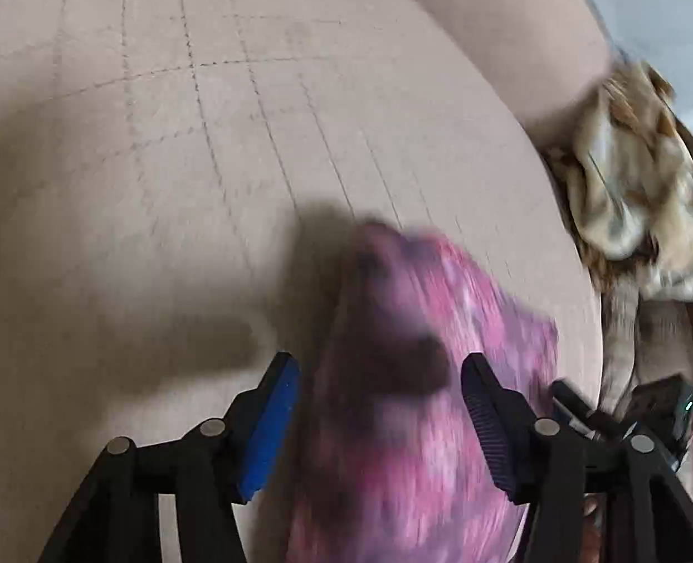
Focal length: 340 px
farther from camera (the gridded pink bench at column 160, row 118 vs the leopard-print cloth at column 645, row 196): The leopard-print cloth
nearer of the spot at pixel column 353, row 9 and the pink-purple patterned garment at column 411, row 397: The pink-purple patterned garment at column 411, row 397
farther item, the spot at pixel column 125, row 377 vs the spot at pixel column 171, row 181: The spot at pixel column 171, row 181
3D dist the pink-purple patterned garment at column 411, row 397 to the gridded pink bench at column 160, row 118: 5.7 inches
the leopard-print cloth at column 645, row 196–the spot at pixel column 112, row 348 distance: 25.6 inches
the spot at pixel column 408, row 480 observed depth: 4.1 inches
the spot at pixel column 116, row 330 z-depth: 3.8 inches
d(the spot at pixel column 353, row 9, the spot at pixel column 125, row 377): 11.2 inches
